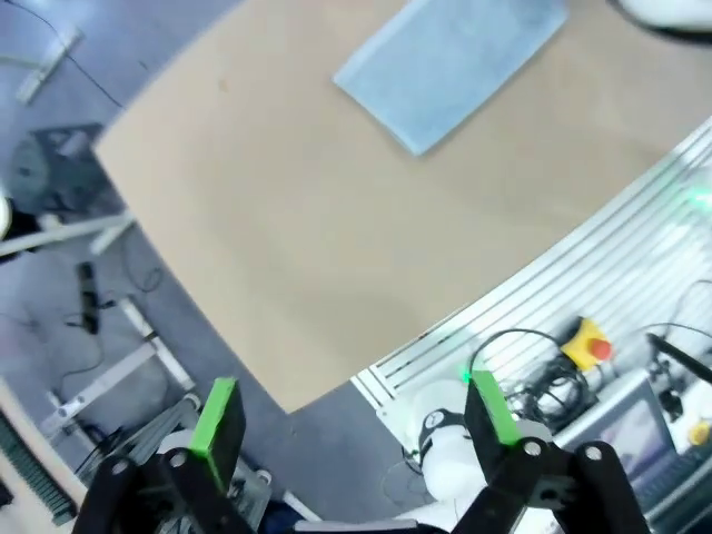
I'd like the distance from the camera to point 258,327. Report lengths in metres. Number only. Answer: 0.646
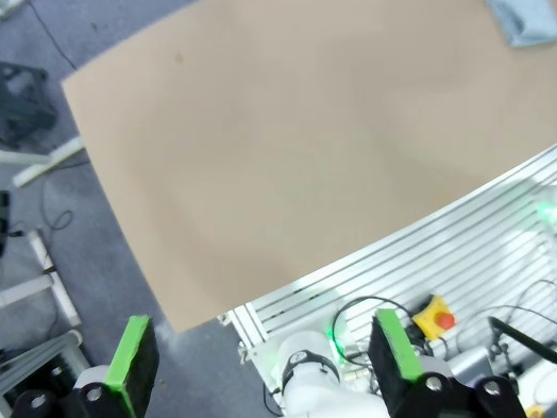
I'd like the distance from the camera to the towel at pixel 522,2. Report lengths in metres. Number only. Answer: 0.675
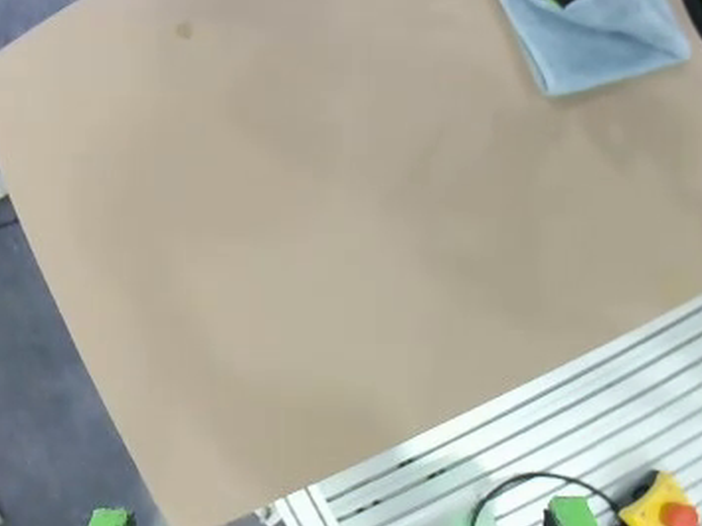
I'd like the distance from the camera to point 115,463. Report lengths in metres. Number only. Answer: 1.671
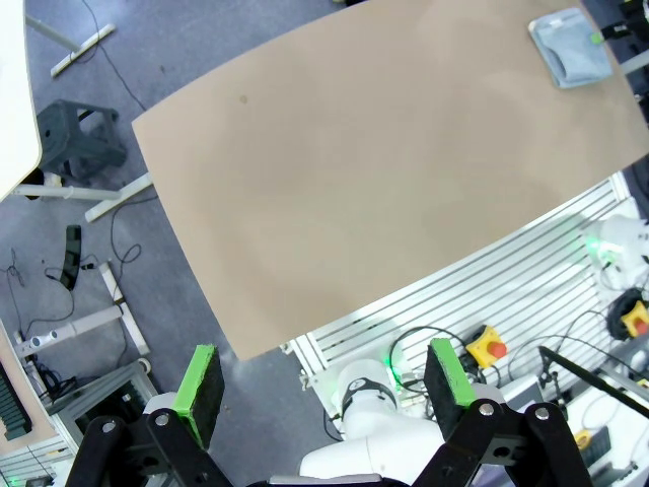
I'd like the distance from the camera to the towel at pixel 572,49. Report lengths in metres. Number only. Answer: 0.640
